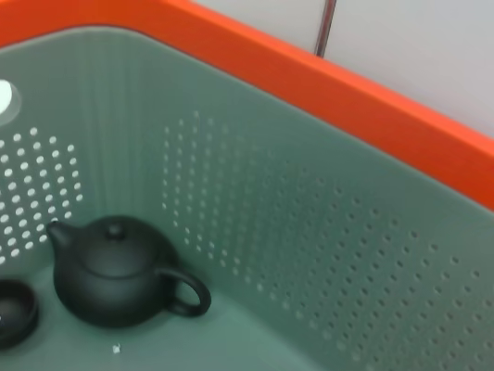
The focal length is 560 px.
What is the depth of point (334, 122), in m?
0.25
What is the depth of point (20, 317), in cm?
35.5
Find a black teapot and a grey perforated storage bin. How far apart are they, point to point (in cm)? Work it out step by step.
Black teapot: at (118, 274), depth ~ 34.5 cm
Grey perforated storage bin: at (344, 263), depth ~ 29.6 cm
Gap in the image plane ~ 12.7 cm
Depth gap = 34.5 - 29.6 = 4.9 cm
Distance = sqrt(gap in the image plane**2 + depth gap**2) = sqrt(12.7**2 + 4.9**2) = 13.6 cm
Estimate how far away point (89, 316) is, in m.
0.35
